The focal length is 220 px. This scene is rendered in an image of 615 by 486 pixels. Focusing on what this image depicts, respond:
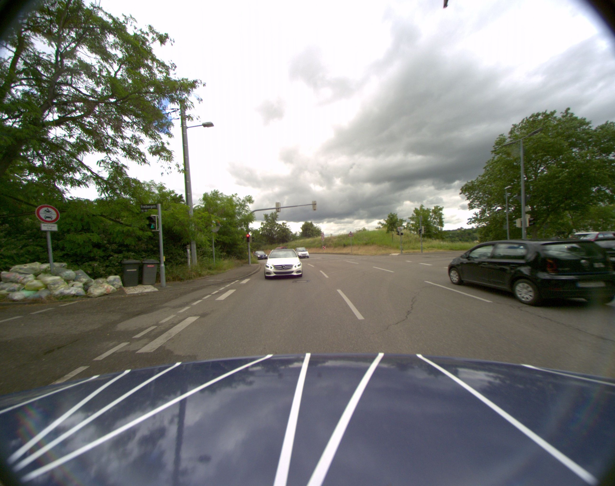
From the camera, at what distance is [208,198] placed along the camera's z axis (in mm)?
17270

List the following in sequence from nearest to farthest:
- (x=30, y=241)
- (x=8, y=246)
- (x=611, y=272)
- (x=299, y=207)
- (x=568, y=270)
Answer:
(x=611, y=272)
(x=568, y=270)
(x=8, y=246)
(x=30, y=241)
(x=299, y=207)

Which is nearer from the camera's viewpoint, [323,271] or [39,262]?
[39,262]

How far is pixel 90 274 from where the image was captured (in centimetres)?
812

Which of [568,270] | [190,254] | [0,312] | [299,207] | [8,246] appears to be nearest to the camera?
[568,270]

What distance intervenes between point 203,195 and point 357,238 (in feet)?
84.8

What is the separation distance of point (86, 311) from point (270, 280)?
6.41m

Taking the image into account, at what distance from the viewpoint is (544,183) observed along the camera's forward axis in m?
25.3

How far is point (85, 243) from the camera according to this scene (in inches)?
308

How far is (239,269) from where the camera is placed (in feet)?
53.8

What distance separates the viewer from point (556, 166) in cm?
2431

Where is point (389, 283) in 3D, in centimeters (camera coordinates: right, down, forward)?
(309, 145, 822)

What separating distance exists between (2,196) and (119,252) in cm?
411

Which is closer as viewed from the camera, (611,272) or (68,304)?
(611,272)

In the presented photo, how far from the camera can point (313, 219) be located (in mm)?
67116

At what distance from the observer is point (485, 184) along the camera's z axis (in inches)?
1366

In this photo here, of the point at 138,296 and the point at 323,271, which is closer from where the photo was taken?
the point at 138,296

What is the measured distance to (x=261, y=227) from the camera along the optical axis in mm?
65056

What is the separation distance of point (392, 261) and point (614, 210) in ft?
138

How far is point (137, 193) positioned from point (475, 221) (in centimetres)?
4068

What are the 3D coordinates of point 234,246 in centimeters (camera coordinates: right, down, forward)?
(-745, 11, 2166)

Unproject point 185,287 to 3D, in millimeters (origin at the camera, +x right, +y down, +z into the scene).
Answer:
(-5387, 1832, 9457)

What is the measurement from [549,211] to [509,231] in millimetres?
4855
